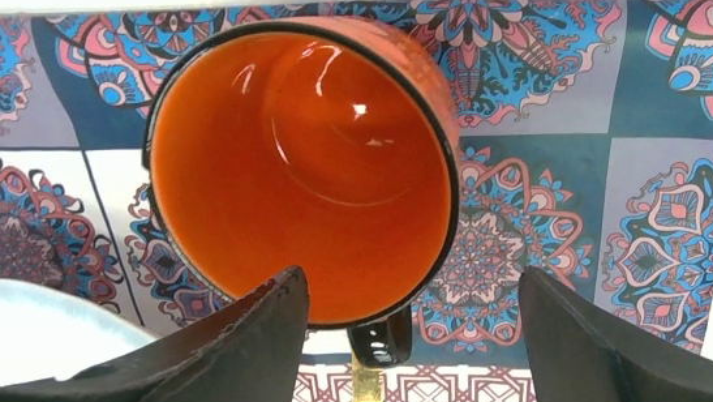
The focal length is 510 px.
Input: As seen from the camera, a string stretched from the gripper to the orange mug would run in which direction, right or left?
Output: left
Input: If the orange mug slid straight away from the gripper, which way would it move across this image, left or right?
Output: left
